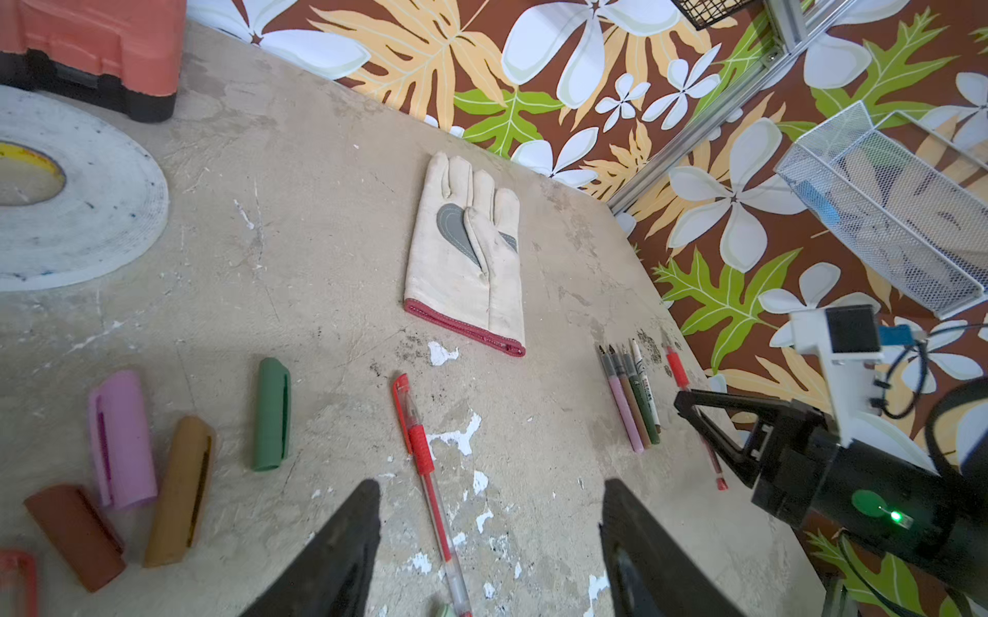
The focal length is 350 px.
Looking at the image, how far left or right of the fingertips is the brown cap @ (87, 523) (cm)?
left: 15.7 cm
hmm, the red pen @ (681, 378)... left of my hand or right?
right
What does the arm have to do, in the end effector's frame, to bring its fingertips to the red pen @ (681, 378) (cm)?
right: 20.2 cm / down: 13.9 cm / forward: 22.8 cm
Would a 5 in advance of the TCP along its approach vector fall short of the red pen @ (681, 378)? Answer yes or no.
yes
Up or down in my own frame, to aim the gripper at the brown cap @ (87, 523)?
down
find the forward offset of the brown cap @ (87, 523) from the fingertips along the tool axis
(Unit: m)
about 0.026 m
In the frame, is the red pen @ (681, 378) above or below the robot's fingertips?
above
